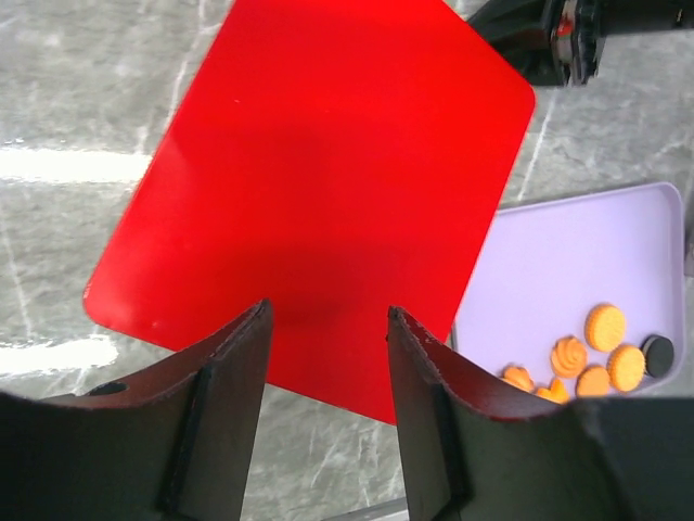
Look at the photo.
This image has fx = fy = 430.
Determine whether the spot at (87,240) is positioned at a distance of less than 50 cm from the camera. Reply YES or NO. YES
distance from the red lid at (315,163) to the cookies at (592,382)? Straight line: 37.7 cm.
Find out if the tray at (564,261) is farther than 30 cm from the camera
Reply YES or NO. YES
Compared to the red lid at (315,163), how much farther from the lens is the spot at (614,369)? Close to 20.9 cm.
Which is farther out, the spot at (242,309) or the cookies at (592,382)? The more distant is the cookies at (592,382).
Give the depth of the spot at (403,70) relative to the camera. Roughly 24.4 cm from the viewpoint.
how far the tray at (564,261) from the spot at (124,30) My estimate is 40.2 cm.
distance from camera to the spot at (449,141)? The camera is 26.1 cm from the spot at (449,141).
